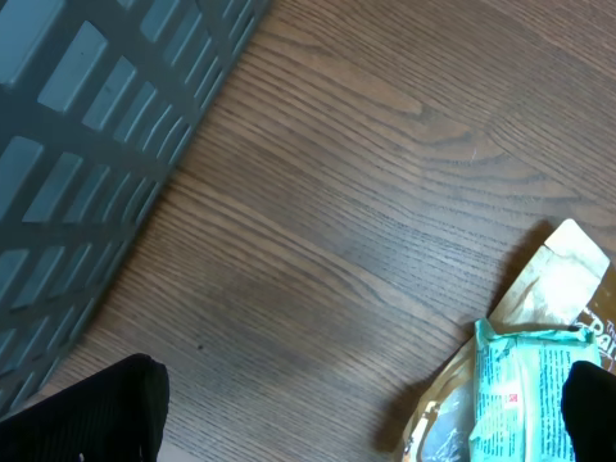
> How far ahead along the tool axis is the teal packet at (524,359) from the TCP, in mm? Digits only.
120
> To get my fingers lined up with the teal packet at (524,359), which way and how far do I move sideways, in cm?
right 10
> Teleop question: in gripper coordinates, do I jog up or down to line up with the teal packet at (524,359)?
down
